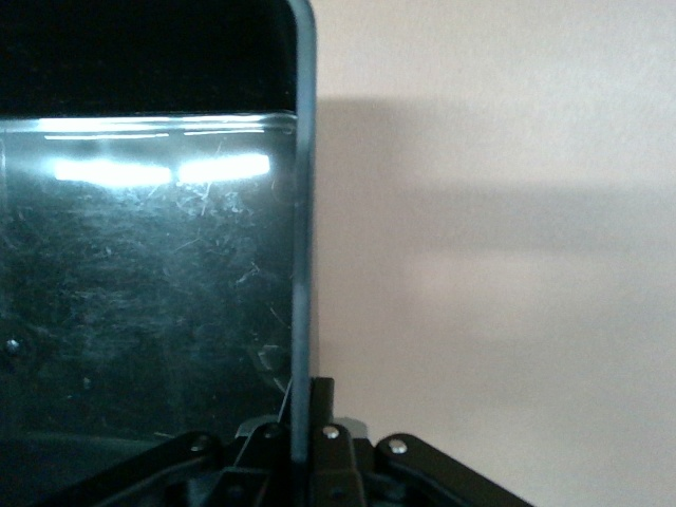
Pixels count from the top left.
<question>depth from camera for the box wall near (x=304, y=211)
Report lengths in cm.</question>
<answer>9.2</answer>
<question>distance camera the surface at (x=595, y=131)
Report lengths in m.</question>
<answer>0.181</answer>
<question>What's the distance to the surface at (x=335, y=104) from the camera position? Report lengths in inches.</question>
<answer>7.1</answer>
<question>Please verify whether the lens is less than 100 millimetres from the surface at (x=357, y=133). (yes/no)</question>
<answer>No.</answer>
